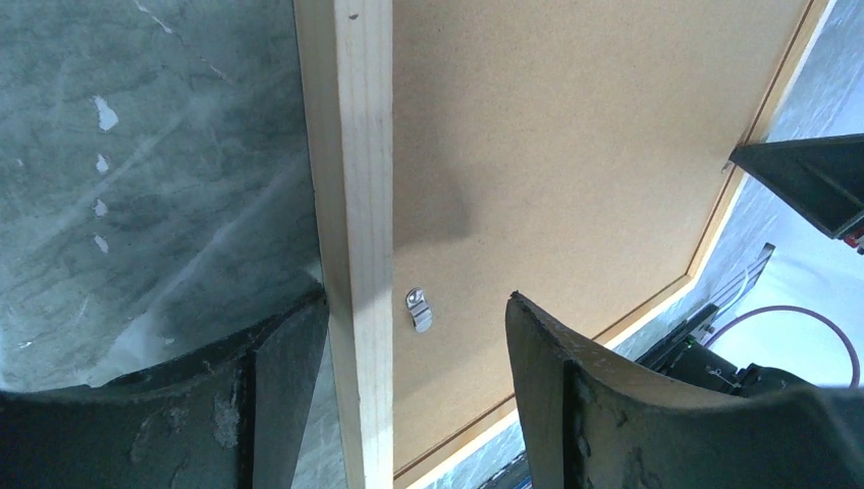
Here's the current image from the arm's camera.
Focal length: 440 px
- lateral gap from the fingertips to the brown backing board located at (x=577, y=104): Right: 6.4 centimetres
- the small metal clip located at (x=415, y=300) separation from fingertips: 2.3 centimetres
- remaining stroke from the fingertips to the brown backing board located at (x=577, y=104): 7.6 centimetres
